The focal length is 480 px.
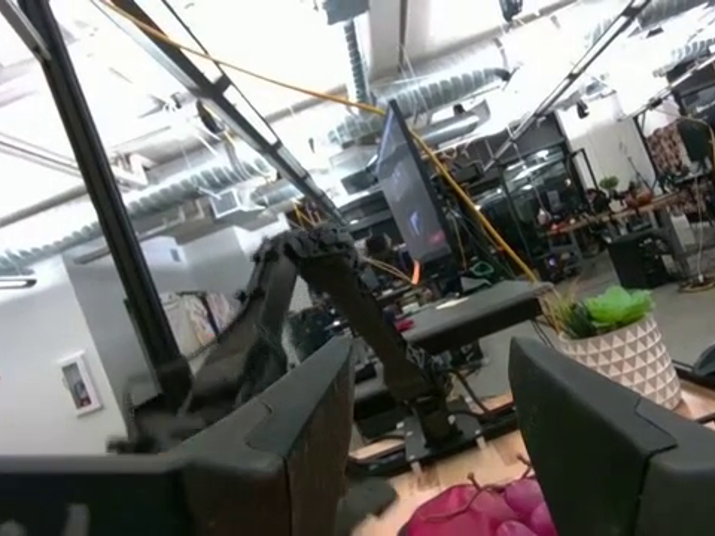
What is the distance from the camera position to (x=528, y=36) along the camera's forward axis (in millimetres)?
4435

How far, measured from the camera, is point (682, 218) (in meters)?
4.32

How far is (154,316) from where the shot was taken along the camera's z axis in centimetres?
77.6

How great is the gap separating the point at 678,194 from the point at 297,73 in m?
3.60

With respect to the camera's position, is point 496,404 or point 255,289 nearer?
point 255,289

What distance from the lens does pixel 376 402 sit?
3.540 feet

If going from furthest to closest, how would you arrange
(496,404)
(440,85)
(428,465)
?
1. (440,85)
2. (496,404)
3. (428,465)

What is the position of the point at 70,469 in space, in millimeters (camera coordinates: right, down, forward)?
(-21, 15, 36)

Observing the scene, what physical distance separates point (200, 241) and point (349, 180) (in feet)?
6.16

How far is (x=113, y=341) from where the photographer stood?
5235mm

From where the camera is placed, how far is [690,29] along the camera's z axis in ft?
16.02

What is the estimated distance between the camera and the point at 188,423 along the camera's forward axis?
36.6 centimetres

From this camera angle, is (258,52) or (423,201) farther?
(258,52)

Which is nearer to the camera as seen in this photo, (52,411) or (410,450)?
(410,450)

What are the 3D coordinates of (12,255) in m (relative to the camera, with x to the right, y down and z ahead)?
(-3.165, -0.117, 4.653)

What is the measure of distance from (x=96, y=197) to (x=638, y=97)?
5.79m

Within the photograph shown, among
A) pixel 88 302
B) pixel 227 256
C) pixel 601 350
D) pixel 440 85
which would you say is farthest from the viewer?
pixel 227 256

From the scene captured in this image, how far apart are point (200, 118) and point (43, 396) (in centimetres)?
323.2

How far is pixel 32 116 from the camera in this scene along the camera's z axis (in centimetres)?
354.8

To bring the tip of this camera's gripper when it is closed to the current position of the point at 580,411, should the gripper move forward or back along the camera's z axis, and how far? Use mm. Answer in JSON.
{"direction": "back", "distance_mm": 37}

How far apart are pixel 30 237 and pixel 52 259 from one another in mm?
568

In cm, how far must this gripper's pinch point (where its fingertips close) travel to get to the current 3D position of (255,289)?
43.5

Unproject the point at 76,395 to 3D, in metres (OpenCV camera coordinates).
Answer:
(-2.808, 1.280, 5.020)

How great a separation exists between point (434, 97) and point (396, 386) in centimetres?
438.3

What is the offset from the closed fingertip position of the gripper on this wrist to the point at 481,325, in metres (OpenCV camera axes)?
(0.264, 0.110, 0.963)

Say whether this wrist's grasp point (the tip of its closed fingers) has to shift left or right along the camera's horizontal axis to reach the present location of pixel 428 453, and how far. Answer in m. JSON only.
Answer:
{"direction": "right", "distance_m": 0.092}

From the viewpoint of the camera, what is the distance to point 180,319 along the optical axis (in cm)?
520.9
